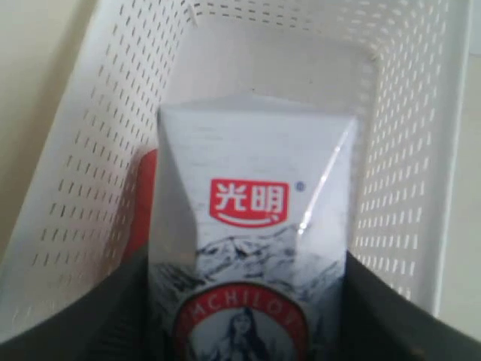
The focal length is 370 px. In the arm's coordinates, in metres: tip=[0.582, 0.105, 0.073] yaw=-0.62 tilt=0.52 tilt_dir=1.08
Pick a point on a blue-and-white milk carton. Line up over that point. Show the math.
Blue-and-white milk carton: at (255, 226)
Where the gripper would land: (243, 270)
Gap right in the image ≈ 0.005 m
Gap up in the image ≈ 0.013 m
Image right, in the arm's axes = (cos(yaw), sin(yaw)) = (cos(-0.62), sin(-0.62)) = (0.814, -0.581)
Image up, in the arm's axes = (-sin(yaw), cos(yaw)) = (0.581, 0.814)
Move = gap right × image right + gap up × image up = 0.005 × (0.814, -0.581) + 0.013 × (0.581, 0.814) = (0.012, 0.008) m
Target = tip + move = (0.582, 0.105) + (0.012, 0.008) = (0.594, 0.113) m
Distance to move = √(0.012² + 0.008²) = 0.014 m
Already lined up (within 0.02 m)? 0.014 < 0.02, so yes
